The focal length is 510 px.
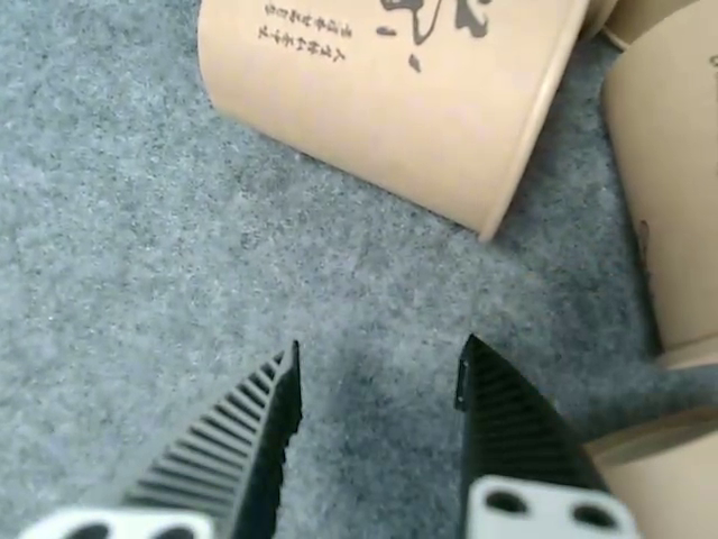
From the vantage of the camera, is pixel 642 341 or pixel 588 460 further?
pixel 642 341

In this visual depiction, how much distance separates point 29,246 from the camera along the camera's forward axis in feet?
0.639

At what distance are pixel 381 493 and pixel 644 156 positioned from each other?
125 mm

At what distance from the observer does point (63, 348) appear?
0.185 m

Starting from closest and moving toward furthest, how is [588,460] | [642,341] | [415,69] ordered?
[588,460], [415,69], [642,341]

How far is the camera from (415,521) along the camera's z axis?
0.514ft

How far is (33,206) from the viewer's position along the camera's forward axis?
198mm

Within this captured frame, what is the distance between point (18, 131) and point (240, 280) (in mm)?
114

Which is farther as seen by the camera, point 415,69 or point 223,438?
point 415,69

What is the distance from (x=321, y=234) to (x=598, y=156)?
0.097 metres

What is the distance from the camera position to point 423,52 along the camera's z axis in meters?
0.118

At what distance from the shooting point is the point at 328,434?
166 mm

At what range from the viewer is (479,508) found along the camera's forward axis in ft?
0.235

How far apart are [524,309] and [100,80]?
18.4 cm

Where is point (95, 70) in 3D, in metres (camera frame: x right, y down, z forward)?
(-0.102, -0.077, 0.207)

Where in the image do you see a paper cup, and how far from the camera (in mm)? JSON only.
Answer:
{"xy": [393, 101], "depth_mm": 125}

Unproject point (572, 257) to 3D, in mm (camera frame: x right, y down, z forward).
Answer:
(73, -1, 166)

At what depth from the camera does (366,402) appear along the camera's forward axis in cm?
16.6
